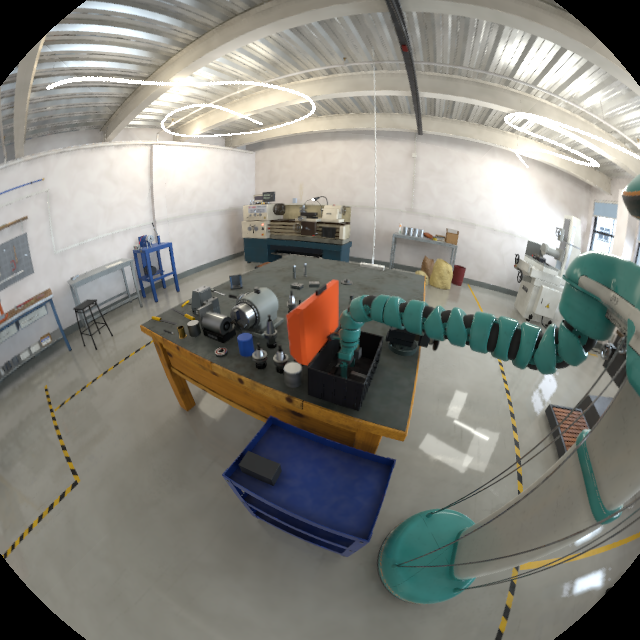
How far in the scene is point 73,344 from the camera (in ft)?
7.002

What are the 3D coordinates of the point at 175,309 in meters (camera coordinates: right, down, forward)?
(-1.000, -0.073, 1.444)

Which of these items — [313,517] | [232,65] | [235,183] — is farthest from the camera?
[235,183]

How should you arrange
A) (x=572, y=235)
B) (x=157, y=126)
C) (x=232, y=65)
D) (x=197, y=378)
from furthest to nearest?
(x=157, y=126)
(x=572, y=235)
(x=232, y=65)
(x=197, y=378)

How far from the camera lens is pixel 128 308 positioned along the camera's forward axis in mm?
3186

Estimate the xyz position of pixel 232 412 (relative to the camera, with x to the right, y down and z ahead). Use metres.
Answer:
(-0.665, 0.703, 1.640)

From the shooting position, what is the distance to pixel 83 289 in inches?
98.01

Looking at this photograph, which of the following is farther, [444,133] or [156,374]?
[444,133]

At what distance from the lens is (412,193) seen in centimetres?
437.4

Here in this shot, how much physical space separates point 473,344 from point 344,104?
4662mm

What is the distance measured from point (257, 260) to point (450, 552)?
561.1 cm

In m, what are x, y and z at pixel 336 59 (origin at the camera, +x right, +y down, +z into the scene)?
(0.191, -3.023, 1.567)

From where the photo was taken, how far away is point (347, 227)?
4.404 meters

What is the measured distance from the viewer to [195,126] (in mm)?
3039

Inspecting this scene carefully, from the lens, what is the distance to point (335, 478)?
2.367 ft

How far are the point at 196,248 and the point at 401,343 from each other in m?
5.042

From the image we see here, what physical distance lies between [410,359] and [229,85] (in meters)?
3.985

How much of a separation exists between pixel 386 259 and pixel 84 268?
239.52 inches

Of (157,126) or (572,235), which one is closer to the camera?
(572,235)

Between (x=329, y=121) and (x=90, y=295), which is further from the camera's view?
(x=329, y=121)

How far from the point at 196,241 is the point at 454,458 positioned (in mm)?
5635

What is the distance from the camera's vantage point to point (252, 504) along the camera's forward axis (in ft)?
2.598

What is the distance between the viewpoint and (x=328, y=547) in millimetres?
780
